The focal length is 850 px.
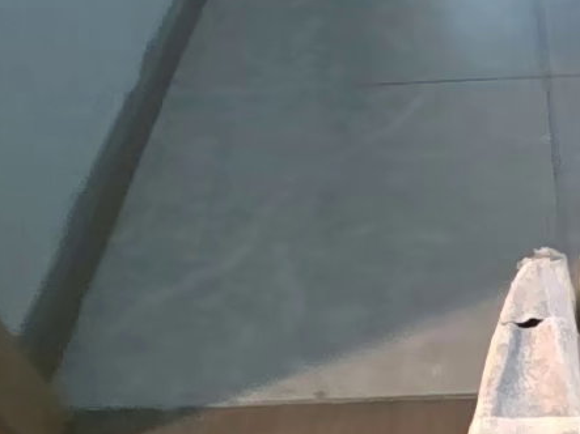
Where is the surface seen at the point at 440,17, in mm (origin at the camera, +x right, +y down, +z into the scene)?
(268, -352, 1542)

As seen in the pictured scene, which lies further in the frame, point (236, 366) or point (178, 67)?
point (178, 67)

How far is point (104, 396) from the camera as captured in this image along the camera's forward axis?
3.388ft

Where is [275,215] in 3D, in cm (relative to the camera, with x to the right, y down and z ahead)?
(-1.6, 0.0, 121.9)

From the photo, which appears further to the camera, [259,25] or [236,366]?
[259,25]

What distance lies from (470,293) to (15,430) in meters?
0.52

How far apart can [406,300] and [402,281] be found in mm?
32

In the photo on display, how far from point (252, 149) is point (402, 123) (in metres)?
0.23

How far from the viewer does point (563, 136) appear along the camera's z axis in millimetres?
1236

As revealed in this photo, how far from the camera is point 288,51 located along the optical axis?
153.7cm

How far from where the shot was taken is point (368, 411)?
3.072ft

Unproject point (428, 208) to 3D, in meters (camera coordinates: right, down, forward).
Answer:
(0.189, -0.012, 1.171)

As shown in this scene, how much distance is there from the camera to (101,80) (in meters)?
1.31

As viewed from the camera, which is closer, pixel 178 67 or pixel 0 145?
pixel 0 145

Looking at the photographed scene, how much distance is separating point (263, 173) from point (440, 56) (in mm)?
386

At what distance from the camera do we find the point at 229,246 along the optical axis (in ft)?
3.89

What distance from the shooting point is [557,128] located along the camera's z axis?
1.25m

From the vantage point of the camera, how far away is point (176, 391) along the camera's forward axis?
3.334ft

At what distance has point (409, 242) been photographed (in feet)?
3.69

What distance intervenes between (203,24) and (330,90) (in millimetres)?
337

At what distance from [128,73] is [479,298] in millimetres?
665
